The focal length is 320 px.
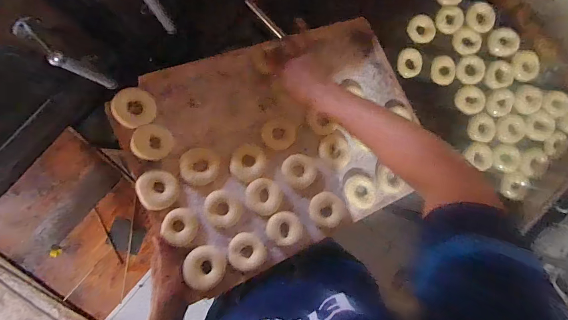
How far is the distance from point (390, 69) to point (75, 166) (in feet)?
2.97

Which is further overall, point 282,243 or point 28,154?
point 28,154

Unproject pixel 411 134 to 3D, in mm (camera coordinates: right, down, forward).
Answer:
(185, -36, 461)

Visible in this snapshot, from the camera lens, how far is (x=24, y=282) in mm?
880

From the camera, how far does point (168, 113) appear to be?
23.94 inches

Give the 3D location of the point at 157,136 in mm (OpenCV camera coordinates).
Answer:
(-233, -42, 585)

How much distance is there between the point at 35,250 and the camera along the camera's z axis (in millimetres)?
894

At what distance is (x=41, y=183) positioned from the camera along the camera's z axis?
2.922ft

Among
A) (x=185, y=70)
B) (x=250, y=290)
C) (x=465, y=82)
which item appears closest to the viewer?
(x=250, y=290)

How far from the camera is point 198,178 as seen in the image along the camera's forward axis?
0.59m

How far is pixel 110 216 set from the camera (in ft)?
3.02

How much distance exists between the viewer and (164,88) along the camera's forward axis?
2.022 ft

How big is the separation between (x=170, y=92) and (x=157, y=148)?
0.12 metres

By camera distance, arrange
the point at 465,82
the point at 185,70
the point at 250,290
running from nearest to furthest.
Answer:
the point at 250,290 < the point at 185,70 < the point at 465,82

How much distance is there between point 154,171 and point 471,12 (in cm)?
89.3

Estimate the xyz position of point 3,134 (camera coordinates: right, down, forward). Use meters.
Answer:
(-0.609, -0.055, 0.691)

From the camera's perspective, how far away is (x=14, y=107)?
2.175 feet

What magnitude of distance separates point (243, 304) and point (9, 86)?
607 millimetres

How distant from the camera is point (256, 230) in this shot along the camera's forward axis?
1.976 ft

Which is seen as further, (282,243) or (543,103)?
(543,103)

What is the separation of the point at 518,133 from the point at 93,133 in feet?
3.90

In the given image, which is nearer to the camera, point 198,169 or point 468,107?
point 198,169

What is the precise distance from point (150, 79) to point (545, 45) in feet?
3.23
